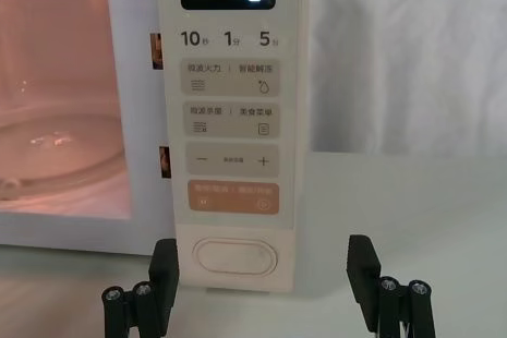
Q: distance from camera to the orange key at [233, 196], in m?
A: 0.28 meters
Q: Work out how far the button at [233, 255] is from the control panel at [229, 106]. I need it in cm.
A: 11 centimeters
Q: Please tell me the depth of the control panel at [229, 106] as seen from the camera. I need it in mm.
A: 260 millimeters
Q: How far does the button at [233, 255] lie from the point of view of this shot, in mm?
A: 295 millimeters
